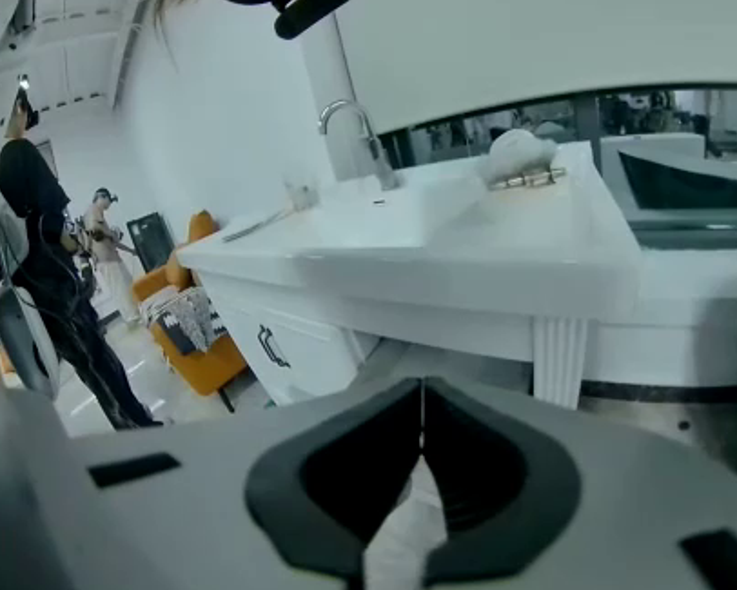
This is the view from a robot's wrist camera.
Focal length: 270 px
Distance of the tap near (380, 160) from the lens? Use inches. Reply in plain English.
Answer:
From the viewpoint of this photo, the tap near (380, 160) is 24.5 inches away.
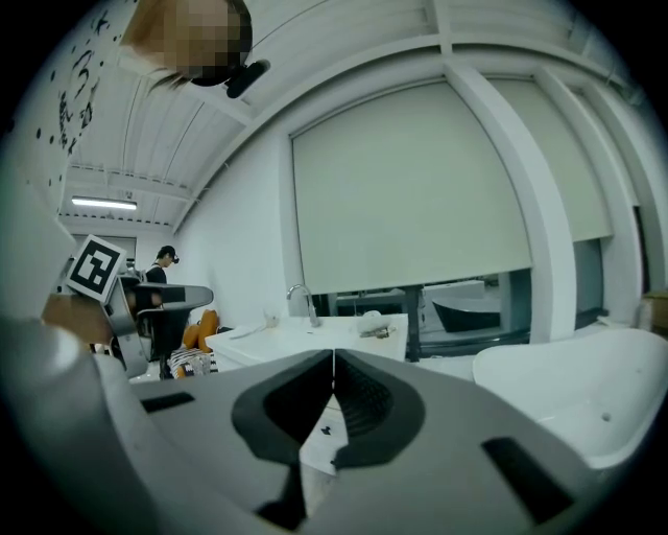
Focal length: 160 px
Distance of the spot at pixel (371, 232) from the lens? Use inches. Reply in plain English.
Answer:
From the viewpoint of this photo, the spot at pixel (371, 232) is 38.4 inches away.
